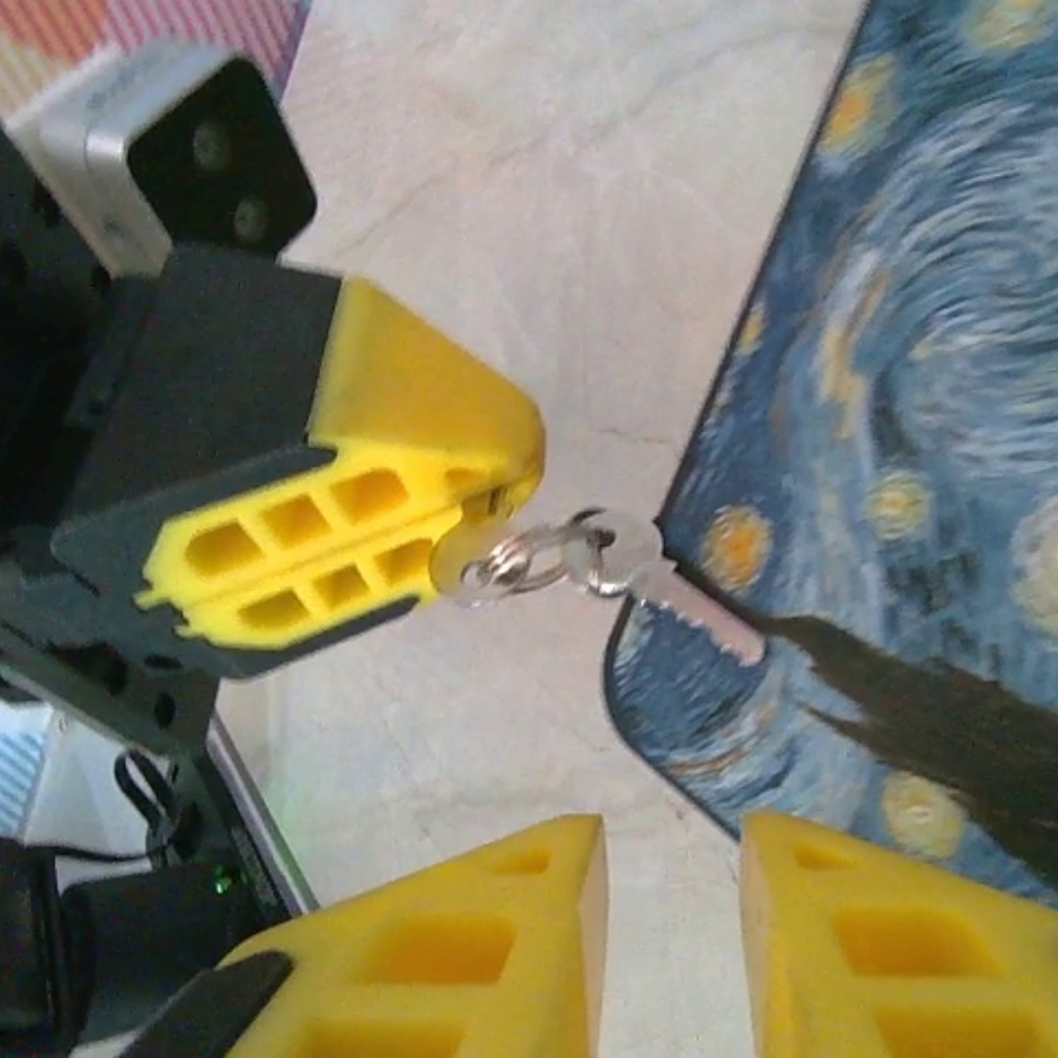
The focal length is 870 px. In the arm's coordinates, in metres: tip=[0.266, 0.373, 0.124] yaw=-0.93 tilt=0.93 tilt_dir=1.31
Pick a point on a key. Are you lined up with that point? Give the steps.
Key: pixel (679, 587)
Where the gripper would land, going straight down: (838, 827)
Offset right in the image ≈ -0.024 m
Offset up in the image ≈ 0.037 m
Image right, in the arm's axes = (cos(yaw), sin(yaw)) = (cos(-0.93), sin(-0.93)) = (0.598, -0.802)
Image up, in the arm's axes = (-sin(yaw), cos(yaw)) = (0.802, 0.598)
Move = offset right × image right + offset up × image up = -0.024 × (0.598, -0.802) + 0.037 × (0.802, 0.598) = (0.015, 0.041) m
Target = tip + move = (0.266, 0.373) + (0.015, 0.041) = (0.281, 0.414) m
Distance to move = √(0.015² + 0.041²) = 0.044 m
Lined up (within 0.02 m)? 0.044 ≥ 0.02, so no
